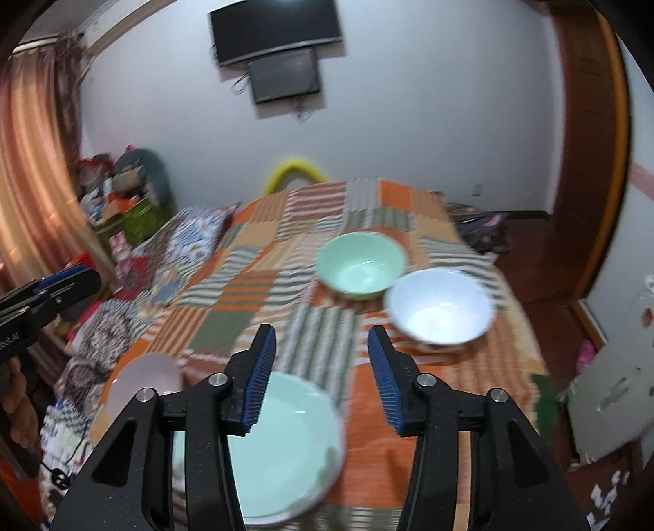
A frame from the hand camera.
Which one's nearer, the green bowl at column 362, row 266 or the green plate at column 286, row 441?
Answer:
green plate
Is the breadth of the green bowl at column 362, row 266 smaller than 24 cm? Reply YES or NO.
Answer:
YES
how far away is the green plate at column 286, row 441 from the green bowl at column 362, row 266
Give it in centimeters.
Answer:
31.3
